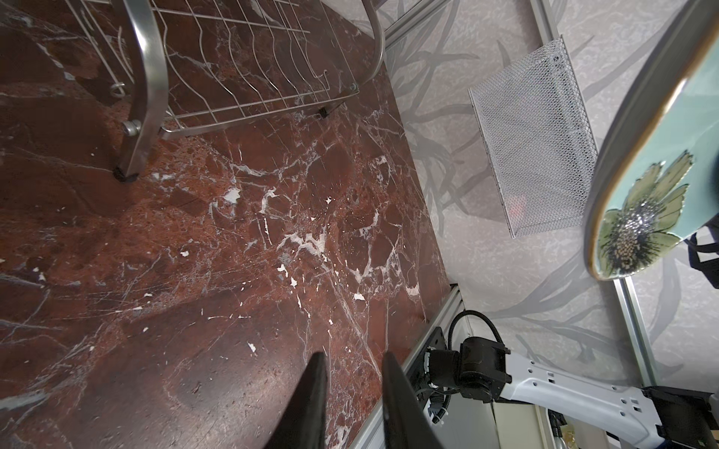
What distance separates the spot at (303, 216) from the camera? -> 0.366 m
Which object, the spot at (483, 412) or the spot at (288, 259), has more distance to the camera? -> the spot at (483, 412)
How far does the camera sit from the spot at (281, 376)? -> 0.288 m
